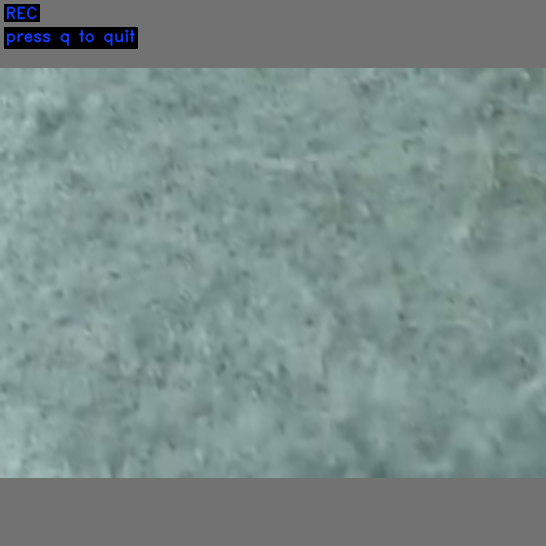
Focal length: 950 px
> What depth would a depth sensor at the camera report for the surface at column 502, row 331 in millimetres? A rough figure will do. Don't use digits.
one hundred eighty-eight millimetres
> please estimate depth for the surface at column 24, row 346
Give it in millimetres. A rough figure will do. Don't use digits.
two hundred seven millimetres
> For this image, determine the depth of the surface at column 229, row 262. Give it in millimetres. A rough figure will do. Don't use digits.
two hundred eight millimetres
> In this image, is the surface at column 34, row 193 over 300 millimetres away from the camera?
no
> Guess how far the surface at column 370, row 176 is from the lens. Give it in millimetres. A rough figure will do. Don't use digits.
two hundred fourteen millimetres
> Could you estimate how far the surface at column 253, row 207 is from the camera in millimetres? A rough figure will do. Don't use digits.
two hundred fifteen millimetres
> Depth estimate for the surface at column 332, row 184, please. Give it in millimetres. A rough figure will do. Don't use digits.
two hundred fifteen millimetres
